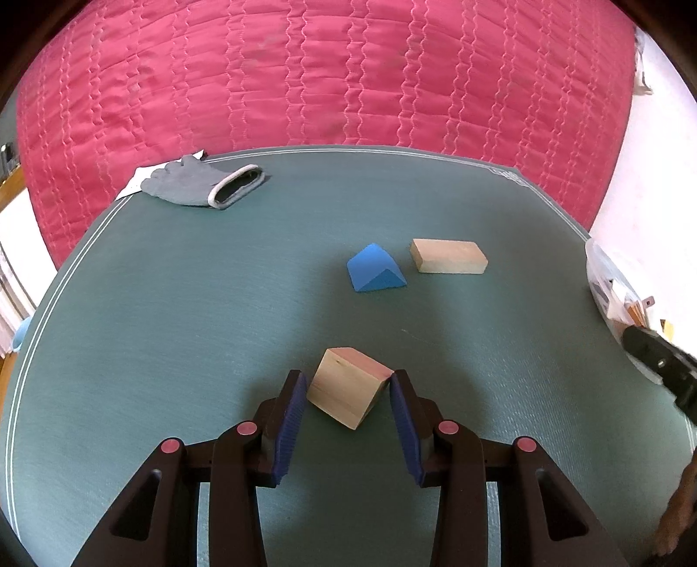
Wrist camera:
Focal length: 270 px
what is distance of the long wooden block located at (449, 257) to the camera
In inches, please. 8
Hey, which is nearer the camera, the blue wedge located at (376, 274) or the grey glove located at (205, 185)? blue wedge
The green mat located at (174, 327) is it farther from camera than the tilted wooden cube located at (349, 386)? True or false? true
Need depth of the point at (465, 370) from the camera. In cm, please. 15
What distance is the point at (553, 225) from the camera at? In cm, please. 31
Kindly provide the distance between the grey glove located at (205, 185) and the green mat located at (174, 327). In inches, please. 8
